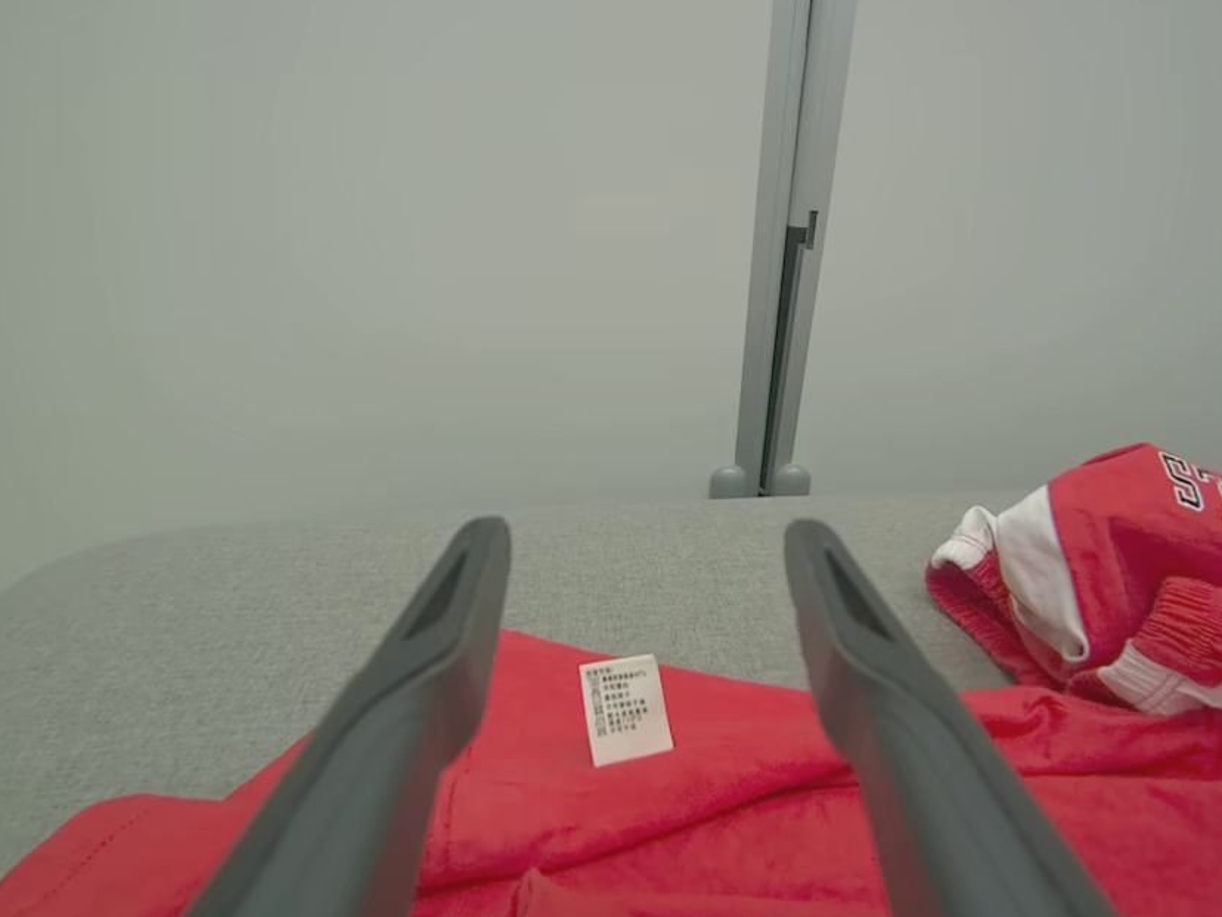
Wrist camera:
The label — how wide is it in reality?
(1) 12 millimetres
(2) 25 millimetres
(2)
In the actual world, the garment is how far from the label?
(1) 146 millimetres
(2) 77 millimetres
(1)
distance camera the garment
(1) 65 millimetres
(2) 190 millimetres
(3) 111 millimetres
(2)
Estimate the distance from the camera to the label.
(1) 361 millimetres
(2) 231 millimetres
(2)
